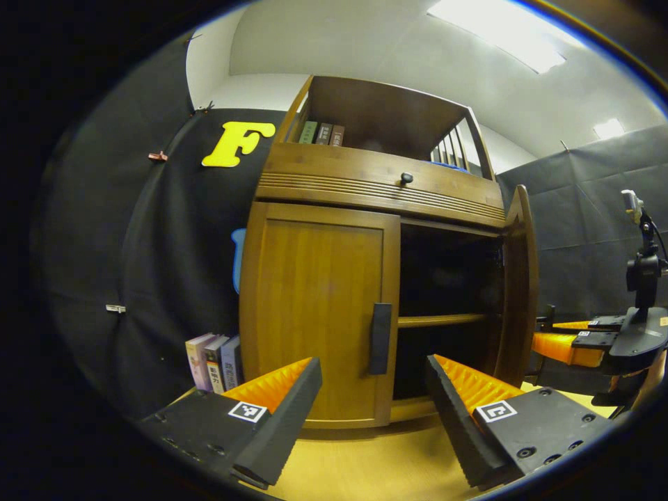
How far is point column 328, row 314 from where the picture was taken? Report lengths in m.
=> 0.37
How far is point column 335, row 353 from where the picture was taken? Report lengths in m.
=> 0.36
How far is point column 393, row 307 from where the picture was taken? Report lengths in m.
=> 0.38
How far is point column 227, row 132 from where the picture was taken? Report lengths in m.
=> 0.87
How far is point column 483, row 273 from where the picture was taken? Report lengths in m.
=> 0.49
